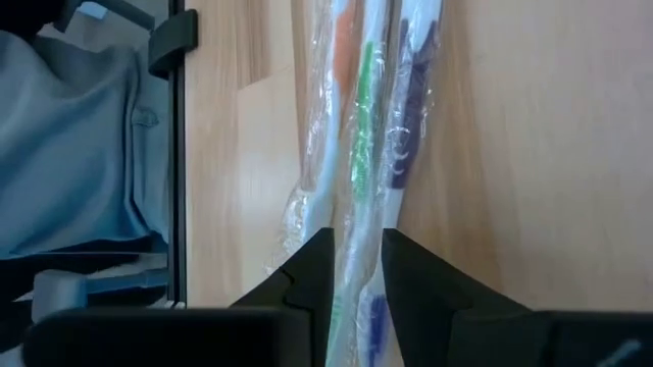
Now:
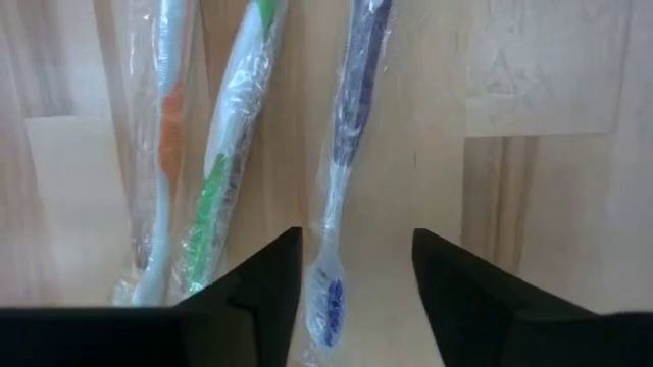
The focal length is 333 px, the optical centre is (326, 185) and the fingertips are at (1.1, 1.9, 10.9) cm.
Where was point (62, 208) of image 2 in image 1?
[253, 159]
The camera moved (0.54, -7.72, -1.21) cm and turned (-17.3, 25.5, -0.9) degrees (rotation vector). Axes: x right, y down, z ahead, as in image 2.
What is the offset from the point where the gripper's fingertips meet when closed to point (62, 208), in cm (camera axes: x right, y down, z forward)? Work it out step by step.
Same point in image 1: (253, 159)
Lens distortion: small
Corrected for the turn = (253, 159) rotated by (17.3, -25.5, 0.9) degrees = (51, 26)
Disparity in y = 26 - 208 = -182 px
Pixels from centre = 26 - 185 = -159 px
Depth = (focal length * move down - pixels from centre * move ahead) / disparity = (333 * (-7.72) - (-159) * (-1.21)) / (-182) = (-2570.76 - 192.39) / (-182) = -2763.15 / (-182) = 15.2 cm
Right of the camera ~ -12.2 cm
Down from the camera ~ 1.1 cm
Offset = (right, down, depth) - fingertips = (-12.2, 1.1, 15.2) - (1.1, 1.9, 10.9) = (-13.3, -0.8, 4.3) cm
Would closing now pinch that exact spot? no
